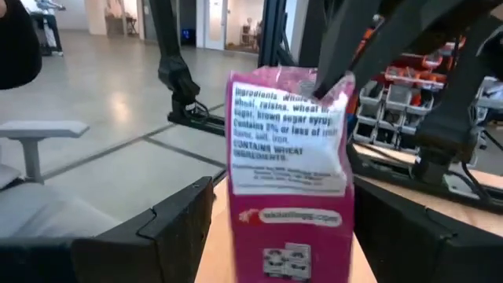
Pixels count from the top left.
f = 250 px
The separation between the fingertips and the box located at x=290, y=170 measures 0.04 m.
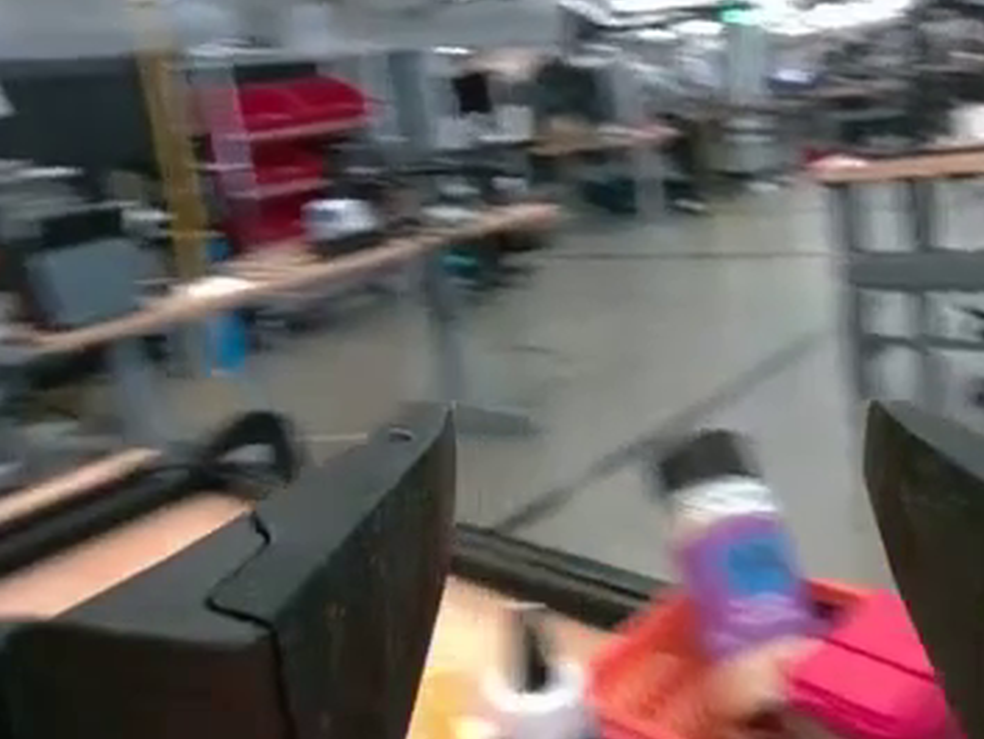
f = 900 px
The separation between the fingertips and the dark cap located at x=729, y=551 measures 0.26 m.
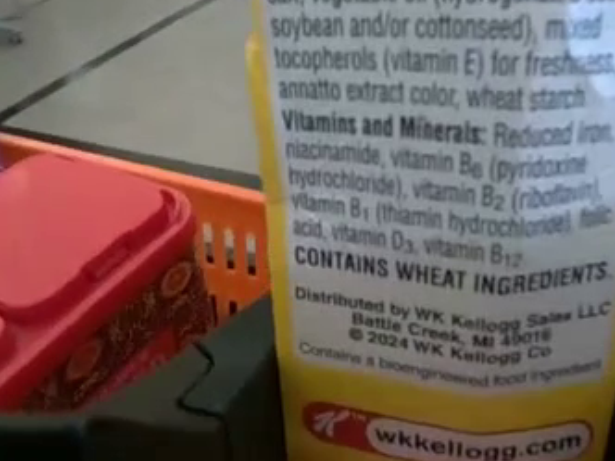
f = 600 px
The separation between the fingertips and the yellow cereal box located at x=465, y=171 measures 0.06 m.
